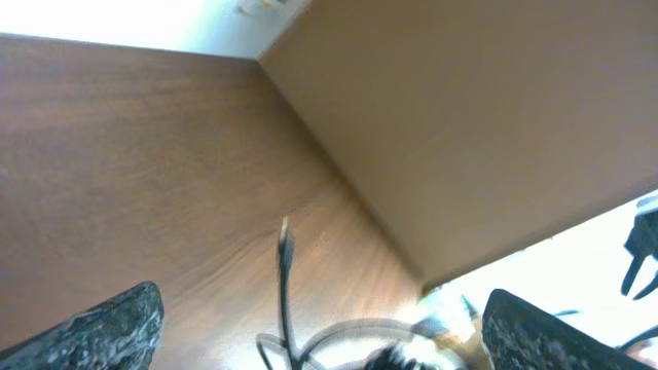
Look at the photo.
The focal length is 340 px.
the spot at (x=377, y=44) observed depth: 868mm.
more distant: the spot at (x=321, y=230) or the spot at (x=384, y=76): The spot at (x=384, y=76).
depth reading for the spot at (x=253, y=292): 495mm.
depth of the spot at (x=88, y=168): 413mm.
